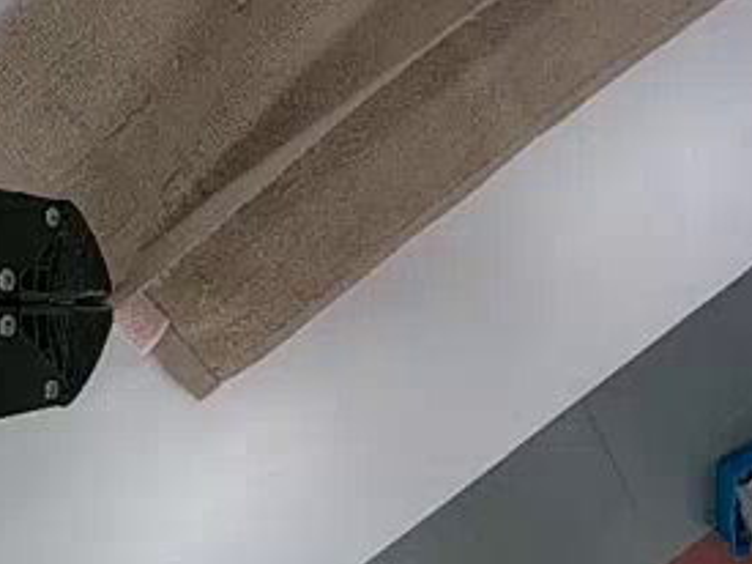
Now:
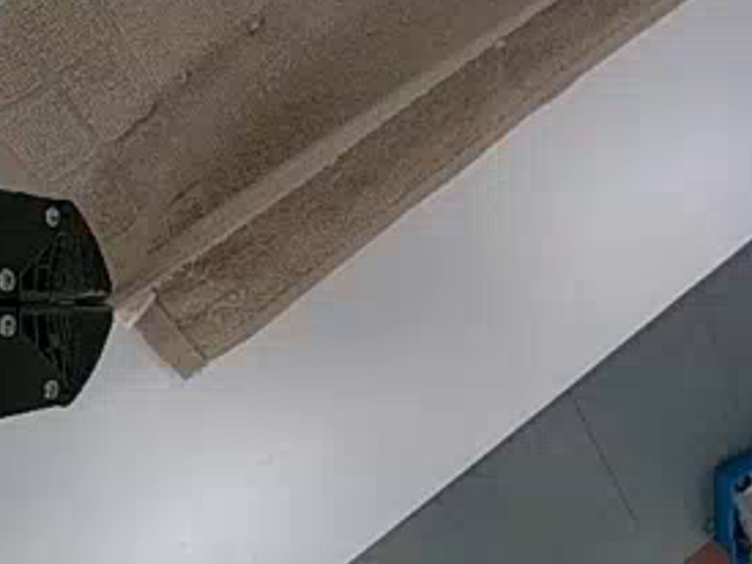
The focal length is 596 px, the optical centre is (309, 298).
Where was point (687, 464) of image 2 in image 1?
[690, 456]
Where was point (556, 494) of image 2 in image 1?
[558, 484]
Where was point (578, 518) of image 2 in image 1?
[579, 508]
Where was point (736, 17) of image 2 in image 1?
[751, 41]
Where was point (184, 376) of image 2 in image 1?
[197, 397]
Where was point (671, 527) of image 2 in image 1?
[672, 518]
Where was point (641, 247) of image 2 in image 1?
[647, 268]
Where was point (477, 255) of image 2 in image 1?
[484, 277]
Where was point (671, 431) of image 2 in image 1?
[675, 424]
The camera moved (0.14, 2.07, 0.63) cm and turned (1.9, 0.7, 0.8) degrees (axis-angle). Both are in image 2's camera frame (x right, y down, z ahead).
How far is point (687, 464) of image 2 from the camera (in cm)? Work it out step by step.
Match in image 1: (690, 456)
Lens distortion: small
Corrected for the turn = (690, 456) rotated by (-1.9, -0.7, -0.8) degrees = (686, 471)
Parallax in y = 471 - 464 = 7 px, too small to triangulate
Estimated depth ≈ 163.0 cm
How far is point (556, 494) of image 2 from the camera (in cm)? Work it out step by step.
Match in image 1: (558, 484)
Lens distortion: small
Corrected for the turn = (558, 484) rotated by (-1.9, -0.7, -0.8) degrees = (555, 501)
Parallax in y = 501 - 494 = 7 px, too small to triangulate
Estimated depth ≈ 152.4 cm
